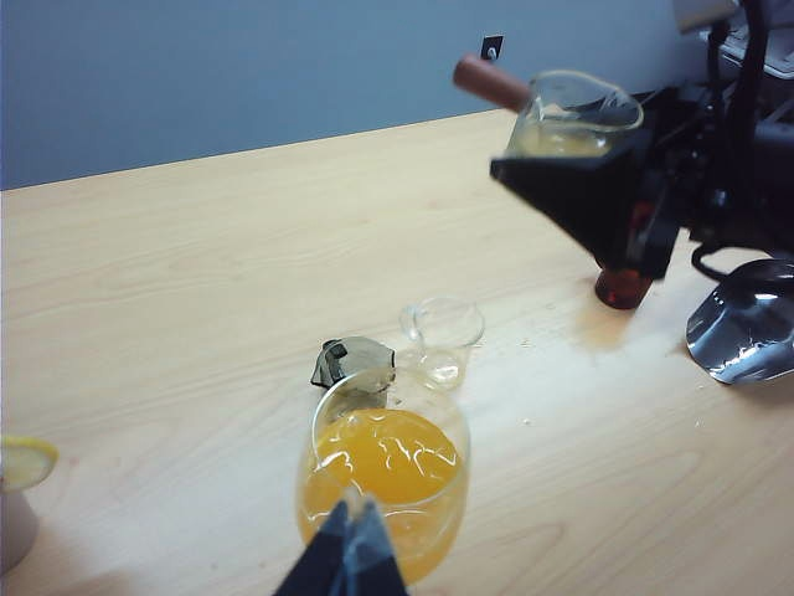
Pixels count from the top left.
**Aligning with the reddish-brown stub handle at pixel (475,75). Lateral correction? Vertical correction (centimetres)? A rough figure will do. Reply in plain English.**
In the plane perpendicular to the gripper's axis, the tool must move to align with the reddish-brown stub handle at pixel (475,75) by 4 centimetres to the right and 4 centimetres up.

